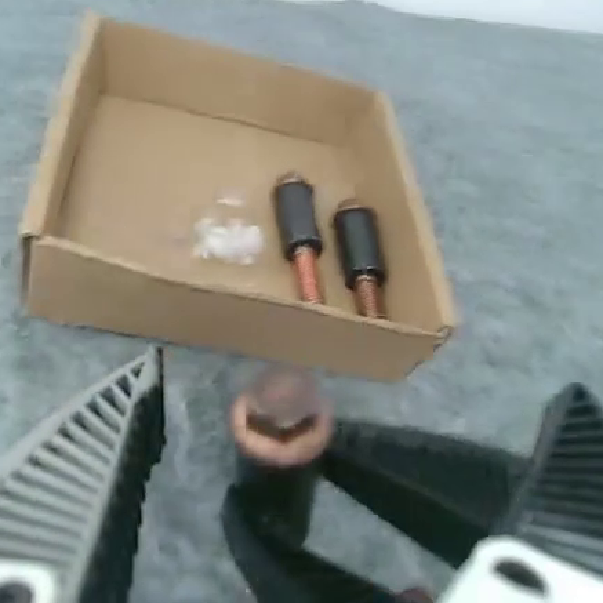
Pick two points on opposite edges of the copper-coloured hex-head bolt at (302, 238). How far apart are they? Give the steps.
Actual size ≈ 1.7 cm
Edges: (281, 242), (319, 235)
Apparent size = sqrt((319 - 281)^2 + (242 - 235)^2) = 39 px
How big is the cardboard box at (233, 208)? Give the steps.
Actual size ≈ 16.2 cm
Edges: (40, 160), (440, 260)
Apparent size = sqrt((440 - 40)^2 + (260 - 160)^2) = 412 px
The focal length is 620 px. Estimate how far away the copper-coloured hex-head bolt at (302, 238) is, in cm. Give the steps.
Distance from the camera = focal length * actual size / apparent size = 620 * 1.7 / 39 = 27.0 cm
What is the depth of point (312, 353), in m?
0.24
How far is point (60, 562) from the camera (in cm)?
7.7
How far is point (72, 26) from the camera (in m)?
0.39
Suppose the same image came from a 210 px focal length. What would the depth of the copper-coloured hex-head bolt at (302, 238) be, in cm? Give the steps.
Distance from the camera = focal length * actual size / apparent size = 210 * 1.7 / 39 = 9.2 cm
